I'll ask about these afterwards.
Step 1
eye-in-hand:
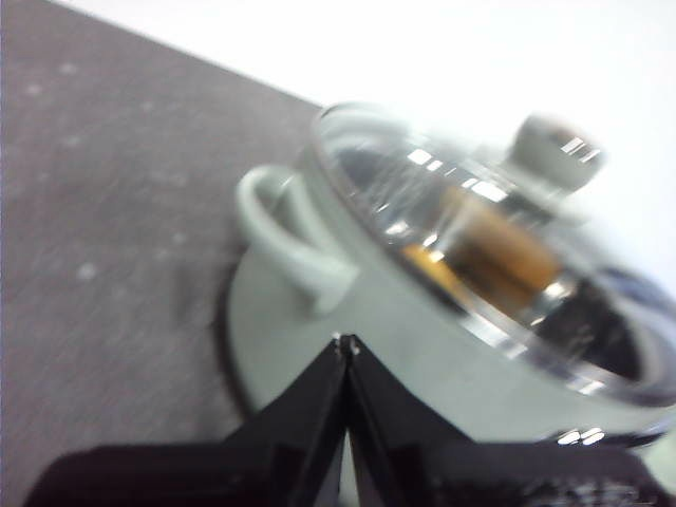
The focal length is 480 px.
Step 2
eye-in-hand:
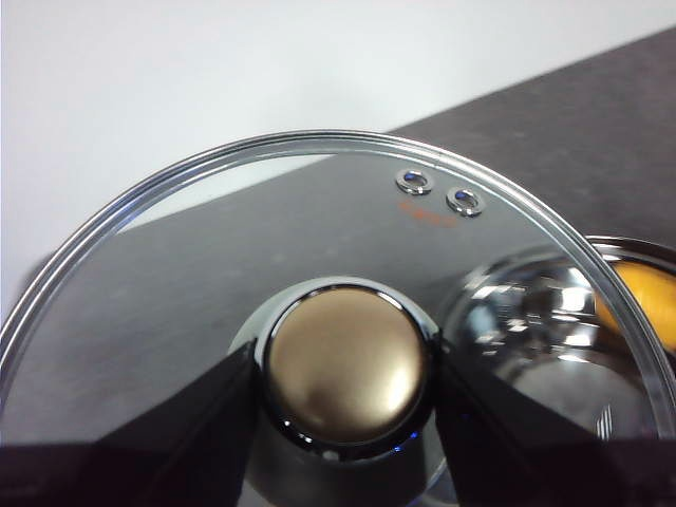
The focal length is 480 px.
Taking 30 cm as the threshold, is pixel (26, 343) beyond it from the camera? no
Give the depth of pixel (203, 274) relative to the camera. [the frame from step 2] It's 71.7 cm away.
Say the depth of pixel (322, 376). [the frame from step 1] About 10.4 cm from the camera.
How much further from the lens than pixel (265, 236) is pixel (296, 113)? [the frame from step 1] My estimate is 50.9 cm.
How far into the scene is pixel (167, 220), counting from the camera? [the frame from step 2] Estimated at 83.8 cm.
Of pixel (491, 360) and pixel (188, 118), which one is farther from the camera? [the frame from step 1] My answer is pixel (188, 118).
